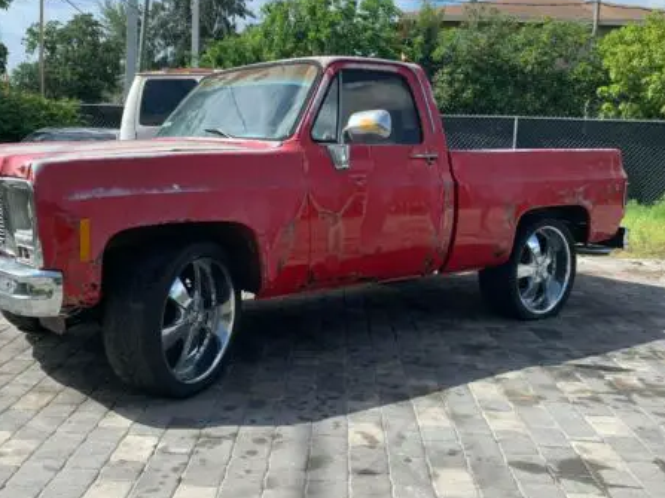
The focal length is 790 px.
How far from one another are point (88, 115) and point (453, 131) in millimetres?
7474

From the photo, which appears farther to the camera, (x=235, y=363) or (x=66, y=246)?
(x=235, y=363)

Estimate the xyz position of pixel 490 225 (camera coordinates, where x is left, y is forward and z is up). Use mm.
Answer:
(-1162, 5904, 178)

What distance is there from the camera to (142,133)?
32.0ft

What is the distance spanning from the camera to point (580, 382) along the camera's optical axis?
16.5 feet

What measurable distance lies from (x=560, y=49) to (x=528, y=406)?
873 inches

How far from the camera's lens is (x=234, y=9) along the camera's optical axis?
54.4 meters

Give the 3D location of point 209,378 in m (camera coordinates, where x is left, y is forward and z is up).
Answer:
(0.72, 4.57, -0.75)

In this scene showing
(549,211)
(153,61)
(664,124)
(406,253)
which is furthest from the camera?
(153,61)

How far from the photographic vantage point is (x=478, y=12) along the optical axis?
30.0 metres

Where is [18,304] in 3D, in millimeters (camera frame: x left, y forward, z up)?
(1552, 3846, -272)

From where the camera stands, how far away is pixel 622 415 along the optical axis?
449cm

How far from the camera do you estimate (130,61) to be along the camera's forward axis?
22580mm

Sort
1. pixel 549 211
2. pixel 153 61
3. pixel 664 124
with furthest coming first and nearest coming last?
pixel 153 61, pixel 664 124, pixel 549 211

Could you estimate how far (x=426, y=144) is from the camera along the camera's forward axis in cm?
553

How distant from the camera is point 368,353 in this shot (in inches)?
217

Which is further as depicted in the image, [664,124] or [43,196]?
[664,124]

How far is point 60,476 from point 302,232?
1983mm

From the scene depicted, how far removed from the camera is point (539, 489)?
11.5 ft

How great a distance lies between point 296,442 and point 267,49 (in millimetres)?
21619

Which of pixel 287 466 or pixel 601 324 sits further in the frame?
pixel 601 324

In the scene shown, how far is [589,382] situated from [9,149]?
12.4 ft

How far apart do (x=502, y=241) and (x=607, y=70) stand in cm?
1884
